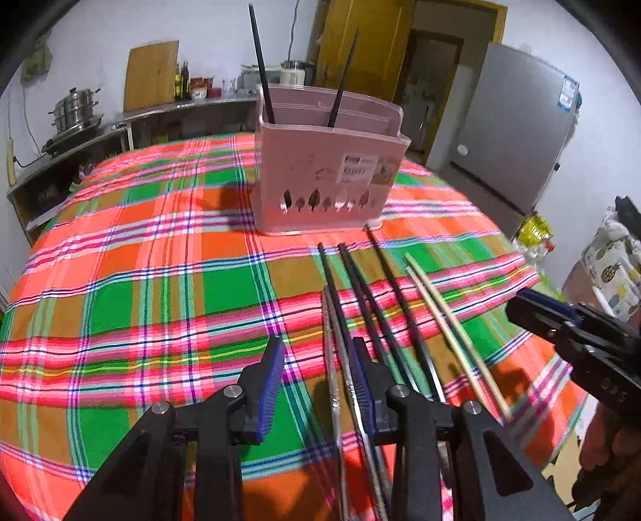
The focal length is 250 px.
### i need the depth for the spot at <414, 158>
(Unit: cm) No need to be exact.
The camera is 302 cm from the spot at <414, 158>.

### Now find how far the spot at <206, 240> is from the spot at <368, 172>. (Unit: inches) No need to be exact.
7 in or so.

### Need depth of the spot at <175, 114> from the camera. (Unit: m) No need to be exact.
About 1.03 m.

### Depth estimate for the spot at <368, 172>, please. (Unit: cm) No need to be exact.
Somewhere near 22 cm.

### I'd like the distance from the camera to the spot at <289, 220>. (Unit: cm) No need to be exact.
24 cm.

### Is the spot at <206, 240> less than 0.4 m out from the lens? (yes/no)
Yes

